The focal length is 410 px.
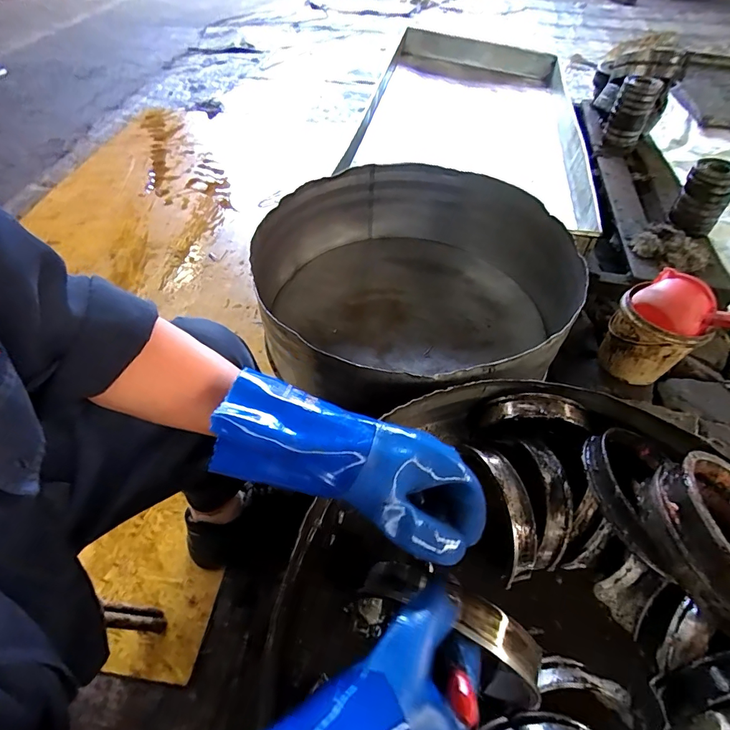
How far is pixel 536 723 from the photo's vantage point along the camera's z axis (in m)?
0.380

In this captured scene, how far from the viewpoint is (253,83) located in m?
2.206

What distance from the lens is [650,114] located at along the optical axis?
1.387m

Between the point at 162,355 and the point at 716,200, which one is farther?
the point at 716,200

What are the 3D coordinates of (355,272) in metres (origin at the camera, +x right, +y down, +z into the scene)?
(-0.024, -0.225, 1.009)

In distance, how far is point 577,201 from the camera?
1.201 metres

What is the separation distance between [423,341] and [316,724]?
2.227 ft

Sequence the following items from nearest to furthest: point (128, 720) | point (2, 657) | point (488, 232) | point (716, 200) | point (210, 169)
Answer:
point (2, 657) < point (128, 720) < point (488, 232) < point (716, 200) < point (210, 169)

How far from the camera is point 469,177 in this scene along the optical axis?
89.9 cm

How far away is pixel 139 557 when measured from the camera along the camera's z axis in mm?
755

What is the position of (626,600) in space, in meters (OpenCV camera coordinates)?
(0.288, 0.258, 0.455)

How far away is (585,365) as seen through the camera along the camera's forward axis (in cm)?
99.2

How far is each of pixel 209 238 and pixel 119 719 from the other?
3.949 feet

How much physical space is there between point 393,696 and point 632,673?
0.311 meters

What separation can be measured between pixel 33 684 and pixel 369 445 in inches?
10.14

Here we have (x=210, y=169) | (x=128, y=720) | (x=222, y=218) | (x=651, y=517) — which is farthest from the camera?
(x=210, y=169)

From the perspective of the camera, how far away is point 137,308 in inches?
13.82

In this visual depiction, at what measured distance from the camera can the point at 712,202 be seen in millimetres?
1060

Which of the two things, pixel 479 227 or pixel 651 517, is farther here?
pixel 479 227

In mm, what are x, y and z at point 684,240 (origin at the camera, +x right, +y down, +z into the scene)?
(812, -316, 1053)

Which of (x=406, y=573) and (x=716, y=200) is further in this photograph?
(x=716, y=200)

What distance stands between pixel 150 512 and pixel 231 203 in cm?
113.6

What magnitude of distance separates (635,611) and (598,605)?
3.7 centimetres
